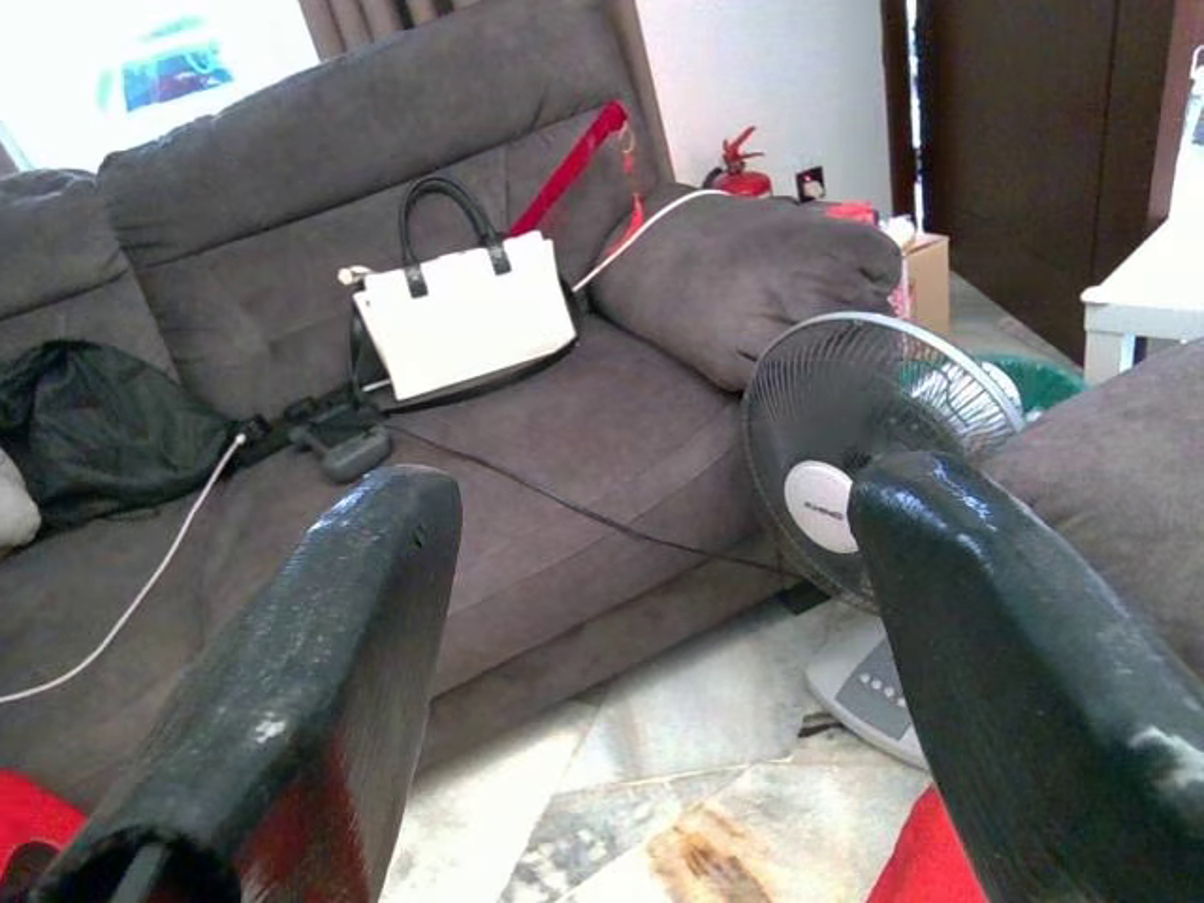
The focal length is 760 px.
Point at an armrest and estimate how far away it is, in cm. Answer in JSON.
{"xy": [328, 638], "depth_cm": 6.2}
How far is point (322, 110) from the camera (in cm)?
118.8
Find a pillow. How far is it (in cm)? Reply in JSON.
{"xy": [728, 271], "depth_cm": 96.4}
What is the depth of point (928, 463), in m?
0.093
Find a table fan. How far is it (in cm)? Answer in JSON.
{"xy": [851, 390], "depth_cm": 74.0}
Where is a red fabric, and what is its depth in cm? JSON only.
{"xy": [34, 817], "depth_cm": 74.8}
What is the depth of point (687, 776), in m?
0.995
